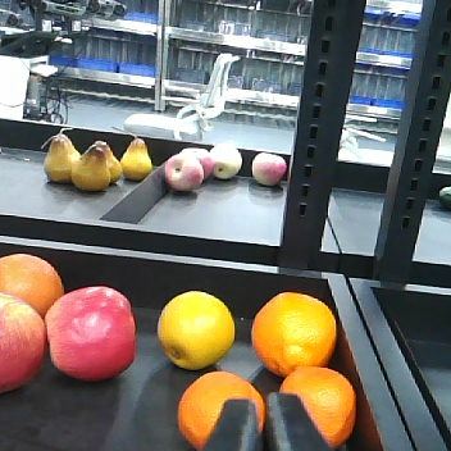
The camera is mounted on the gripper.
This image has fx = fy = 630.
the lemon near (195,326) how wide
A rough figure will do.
81 mm.

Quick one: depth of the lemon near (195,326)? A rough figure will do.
657 mm.

